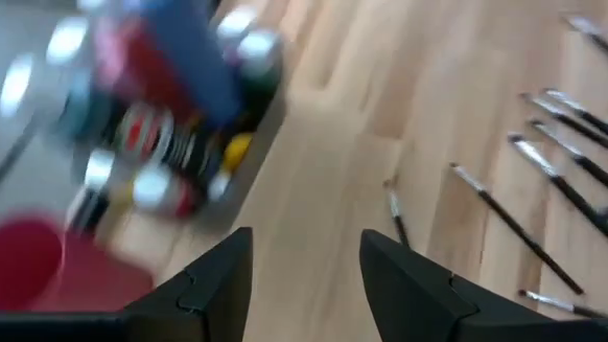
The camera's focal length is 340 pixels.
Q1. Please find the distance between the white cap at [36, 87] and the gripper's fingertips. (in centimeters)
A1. 17.8 cm

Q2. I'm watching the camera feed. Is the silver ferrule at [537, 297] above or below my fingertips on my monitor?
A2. below

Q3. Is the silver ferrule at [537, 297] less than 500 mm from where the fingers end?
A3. yes

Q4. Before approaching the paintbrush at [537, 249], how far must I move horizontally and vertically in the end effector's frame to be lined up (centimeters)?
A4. 20.7 cm right / 8.5 cm down

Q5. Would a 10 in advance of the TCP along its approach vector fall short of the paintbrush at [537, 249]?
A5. no

